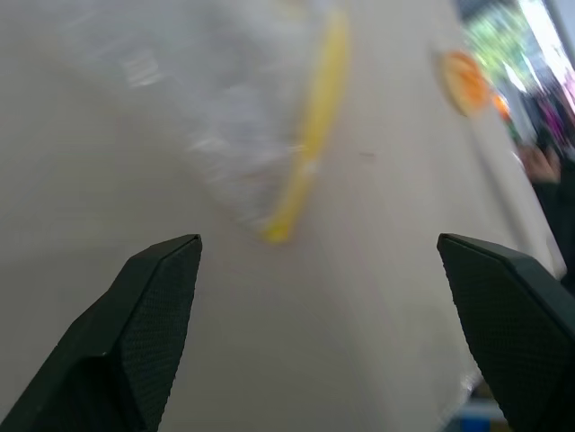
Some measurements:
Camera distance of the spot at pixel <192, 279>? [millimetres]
92
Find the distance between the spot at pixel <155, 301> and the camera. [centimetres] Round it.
7
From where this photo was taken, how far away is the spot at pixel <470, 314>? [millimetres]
86
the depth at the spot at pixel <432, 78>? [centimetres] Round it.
38
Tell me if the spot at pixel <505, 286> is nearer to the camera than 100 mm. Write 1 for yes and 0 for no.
1
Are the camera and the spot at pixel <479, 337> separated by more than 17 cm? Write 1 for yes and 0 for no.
0
